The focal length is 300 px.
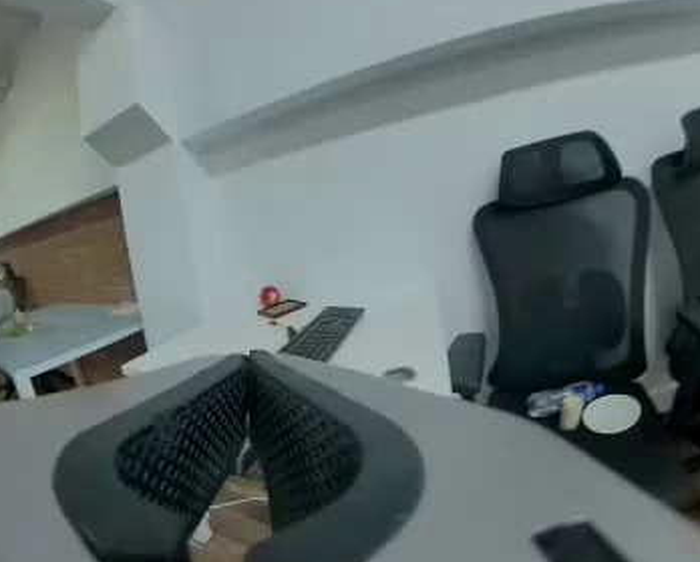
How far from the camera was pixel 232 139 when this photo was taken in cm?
111.4

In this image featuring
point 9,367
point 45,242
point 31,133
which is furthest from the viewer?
point 45,242

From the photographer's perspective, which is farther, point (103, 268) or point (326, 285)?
point (103, 268)

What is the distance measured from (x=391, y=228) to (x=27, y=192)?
249.8cm

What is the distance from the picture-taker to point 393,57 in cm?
80.0

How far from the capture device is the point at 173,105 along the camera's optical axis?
94.0 centimetres

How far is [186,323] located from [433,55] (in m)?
1.38

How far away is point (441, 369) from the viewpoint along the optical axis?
26.47 inches

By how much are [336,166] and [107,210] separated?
1.38 m

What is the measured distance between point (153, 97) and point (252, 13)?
521mm

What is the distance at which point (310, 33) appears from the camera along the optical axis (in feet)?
2.62

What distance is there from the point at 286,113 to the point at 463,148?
665 millimetres

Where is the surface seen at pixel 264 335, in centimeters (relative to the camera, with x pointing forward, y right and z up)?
(96.8, -26.3, -18.0)

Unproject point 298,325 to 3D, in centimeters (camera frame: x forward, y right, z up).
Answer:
(102.7, -16.4, -14.9)

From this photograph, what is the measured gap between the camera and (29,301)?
177.2 centimetres

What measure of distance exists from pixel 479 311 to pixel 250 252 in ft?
2.98

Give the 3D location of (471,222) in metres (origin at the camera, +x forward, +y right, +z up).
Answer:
(1.070, 0.422, 0.184)

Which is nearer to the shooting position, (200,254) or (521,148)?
(521,148)

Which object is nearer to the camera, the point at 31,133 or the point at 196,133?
the point at 196,133

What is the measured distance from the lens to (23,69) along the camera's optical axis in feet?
3.52

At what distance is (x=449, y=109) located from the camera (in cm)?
97.3

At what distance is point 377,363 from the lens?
726mm

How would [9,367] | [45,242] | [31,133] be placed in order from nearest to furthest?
[9,367], [31,133], [45,242]
